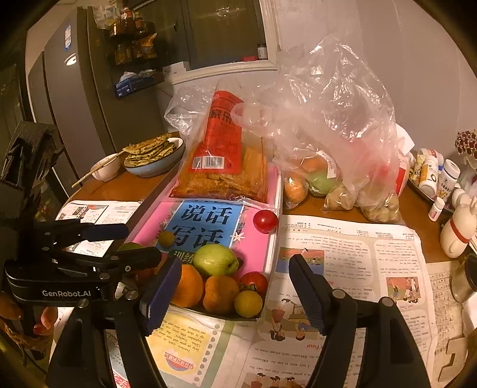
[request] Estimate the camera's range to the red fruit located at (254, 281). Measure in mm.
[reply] about 166 mm
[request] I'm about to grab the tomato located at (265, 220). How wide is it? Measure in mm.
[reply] about 31 mm
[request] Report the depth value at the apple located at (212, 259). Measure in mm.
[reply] about 184 mm
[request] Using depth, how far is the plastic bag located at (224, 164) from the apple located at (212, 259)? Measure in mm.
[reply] about 157 mm
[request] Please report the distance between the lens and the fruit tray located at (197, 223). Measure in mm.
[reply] about 277 mm
